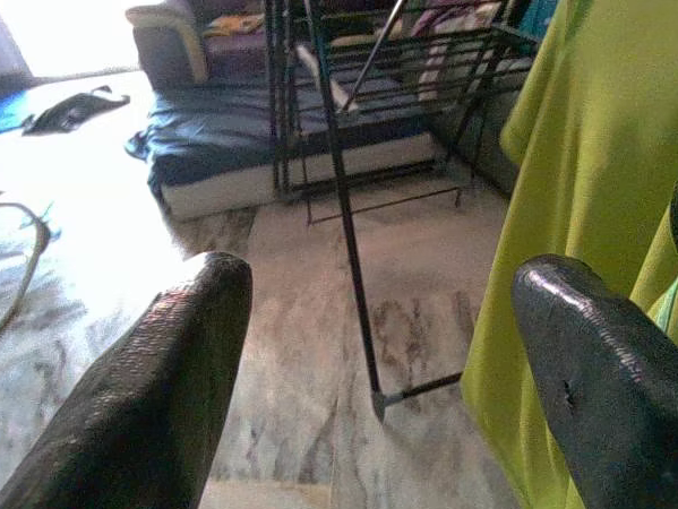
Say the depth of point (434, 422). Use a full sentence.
In this image, the depth of point (434, 422) is roughly 0.818 m.
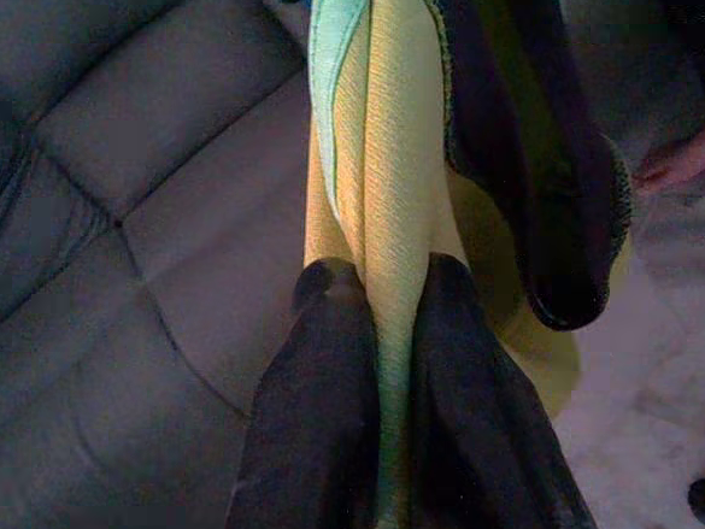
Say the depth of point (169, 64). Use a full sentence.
In this image, the depth of point (169, 64) is roughly 0.910 m.
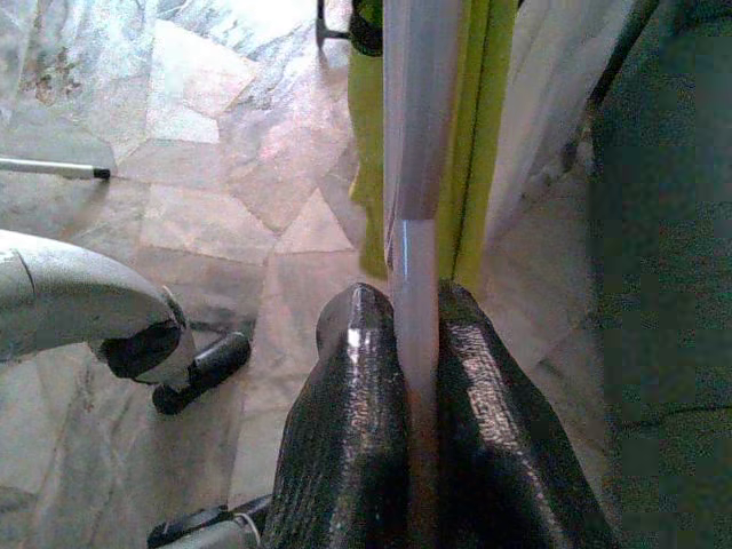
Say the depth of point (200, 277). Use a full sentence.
In this image, the depth of point (200, 277) is roughly 0.896 m.
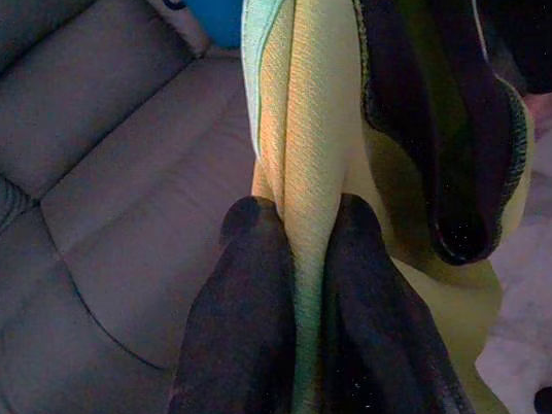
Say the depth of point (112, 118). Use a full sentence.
In this image, the depth of point (112, 118) is roughly 0.924 m.
